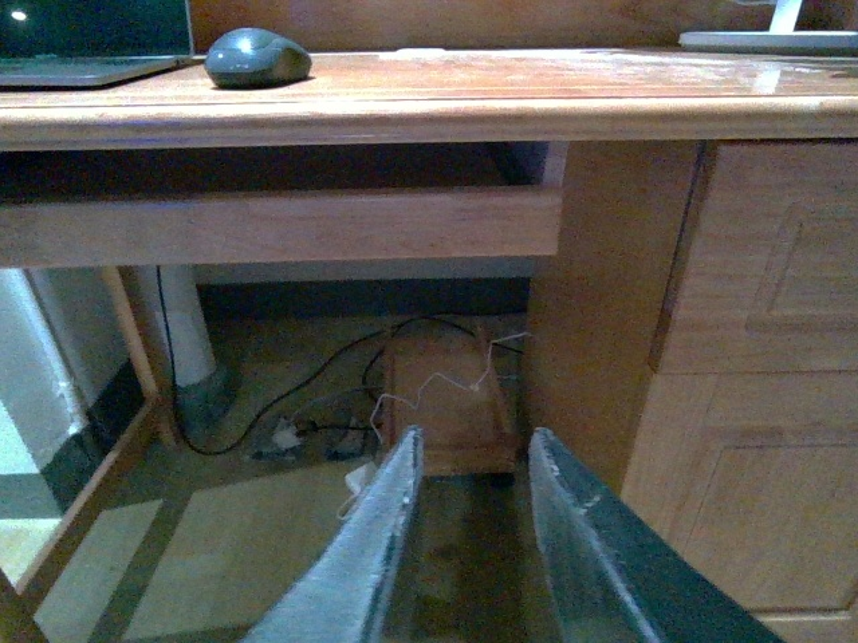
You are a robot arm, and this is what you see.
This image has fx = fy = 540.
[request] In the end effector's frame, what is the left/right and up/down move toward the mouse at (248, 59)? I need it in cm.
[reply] Left by 14.6 centimeters; up by 4.5 centimeters
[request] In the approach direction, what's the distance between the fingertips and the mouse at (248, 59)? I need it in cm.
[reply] 37.1 centimeters
